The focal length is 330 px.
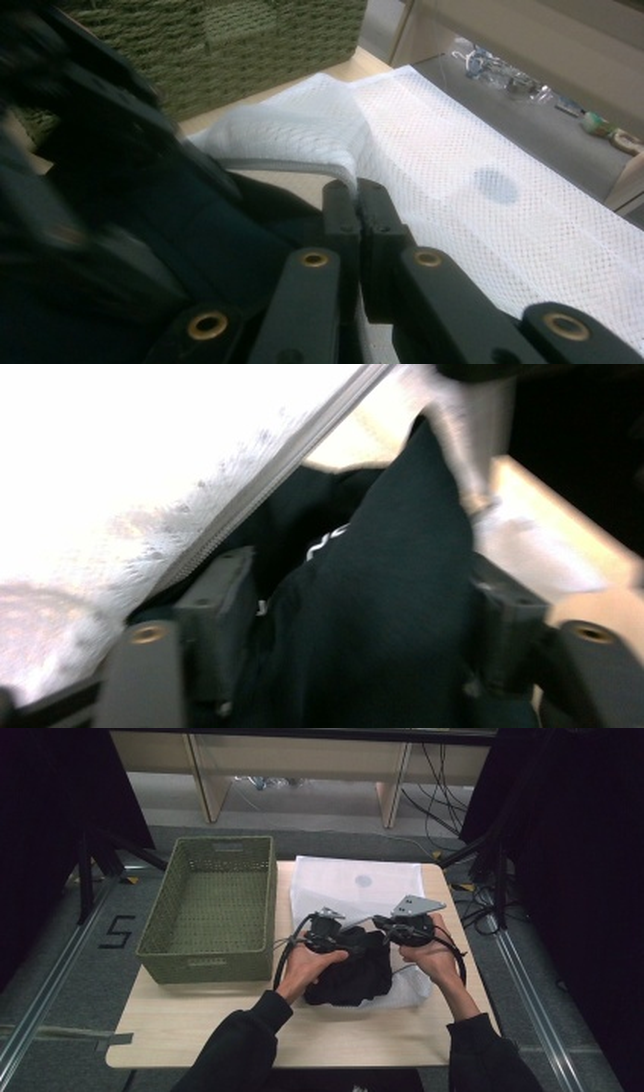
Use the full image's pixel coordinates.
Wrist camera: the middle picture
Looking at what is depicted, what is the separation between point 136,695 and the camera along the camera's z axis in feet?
0.17

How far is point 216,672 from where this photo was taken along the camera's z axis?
0.241ft

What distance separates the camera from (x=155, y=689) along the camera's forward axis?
5.5 centimetres

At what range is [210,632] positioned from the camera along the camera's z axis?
73 mm

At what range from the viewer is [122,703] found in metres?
0.05

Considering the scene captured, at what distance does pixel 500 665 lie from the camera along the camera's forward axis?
0.236 feet

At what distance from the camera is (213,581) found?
8.4cm

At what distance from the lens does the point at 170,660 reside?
0.06 metres

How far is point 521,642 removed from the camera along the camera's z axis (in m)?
0.07
